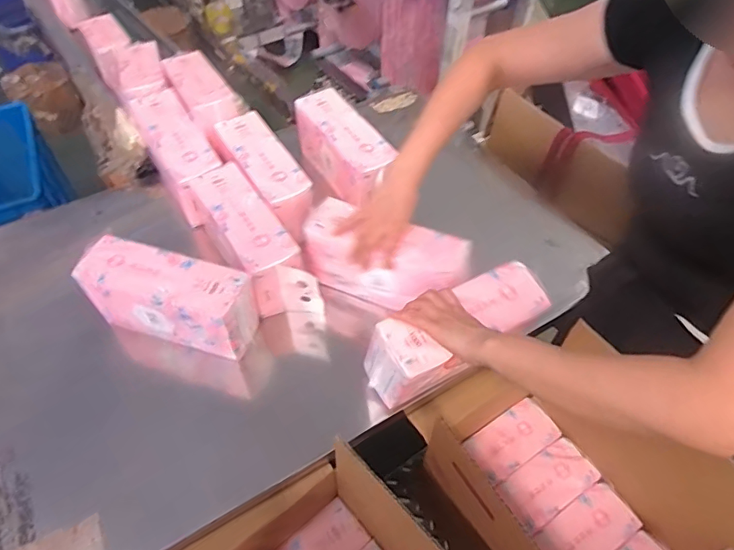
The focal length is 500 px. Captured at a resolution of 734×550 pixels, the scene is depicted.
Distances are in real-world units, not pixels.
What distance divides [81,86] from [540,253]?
1.238m

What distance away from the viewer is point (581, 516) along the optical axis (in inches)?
31.46

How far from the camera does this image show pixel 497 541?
61.9 cm

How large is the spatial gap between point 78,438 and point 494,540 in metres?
0.585

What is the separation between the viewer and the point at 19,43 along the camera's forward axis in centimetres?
214.5

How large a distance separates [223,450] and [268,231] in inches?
13.35

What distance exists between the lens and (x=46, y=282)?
2.907ft

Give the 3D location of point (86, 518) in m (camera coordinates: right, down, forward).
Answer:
(-0.361, 0.314, 0.643)

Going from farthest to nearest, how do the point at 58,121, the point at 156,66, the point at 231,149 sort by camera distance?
the point at 58,121
the point at 156,66
the point at 231,149

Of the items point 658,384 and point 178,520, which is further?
point 178,520

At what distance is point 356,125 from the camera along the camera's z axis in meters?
0.963

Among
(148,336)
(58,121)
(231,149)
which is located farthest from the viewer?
(58,121)

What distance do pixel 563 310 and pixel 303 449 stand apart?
1.626ft

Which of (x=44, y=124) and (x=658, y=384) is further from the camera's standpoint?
(x=44, y=124)

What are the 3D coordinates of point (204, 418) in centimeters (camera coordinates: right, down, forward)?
(-24.7, 21.8, 75.9)

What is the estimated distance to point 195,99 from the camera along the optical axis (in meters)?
0.957

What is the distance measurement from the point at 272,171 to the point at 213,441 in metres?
0.456

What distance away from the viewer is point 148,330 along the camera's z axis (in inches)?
31.49

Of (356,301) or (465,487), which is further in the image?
(356,301)

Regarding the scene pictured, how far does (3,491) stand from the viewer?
2.131 ft

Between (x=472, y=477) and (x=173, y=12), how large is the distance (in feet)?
8.652

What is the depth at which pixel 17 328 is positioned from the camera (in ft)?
2.704

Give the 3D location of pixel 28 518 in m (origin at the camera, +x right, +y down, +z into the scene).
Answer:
(-0.431, 0.310, 0.635)
